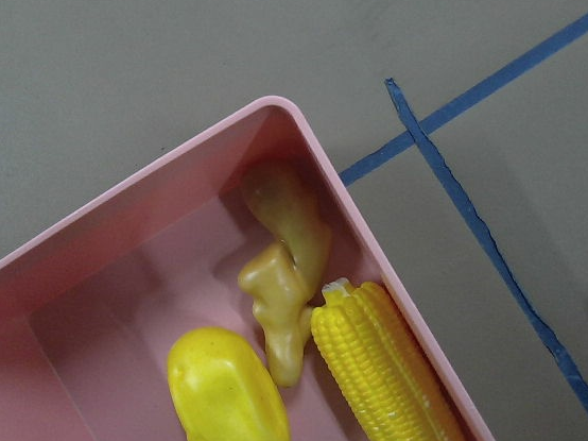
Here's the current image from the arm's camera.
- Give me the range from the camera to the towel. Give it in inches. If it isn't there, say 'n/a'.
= n/a
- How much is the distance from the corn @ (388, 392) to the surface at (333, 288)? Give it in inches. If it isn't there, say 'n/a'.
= 2.5
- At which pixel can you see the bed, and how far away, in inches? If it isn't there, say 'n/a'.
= n/a
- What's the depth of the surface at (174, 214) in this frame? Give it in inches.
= 12.2
